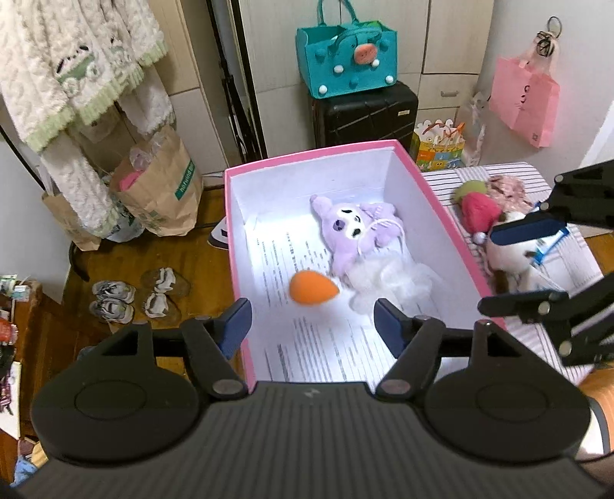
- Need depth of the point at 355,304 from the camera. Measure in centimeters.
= 30.7
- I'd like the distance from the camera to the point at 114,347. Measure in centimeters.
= 7.1
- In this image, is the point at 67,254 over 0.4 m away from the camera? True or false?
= true
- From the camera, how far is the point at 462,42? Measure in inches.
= 33.1
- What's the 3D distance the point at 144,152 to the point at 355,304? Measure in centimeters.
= 89.4
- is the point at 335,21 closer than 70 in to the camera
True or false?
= true
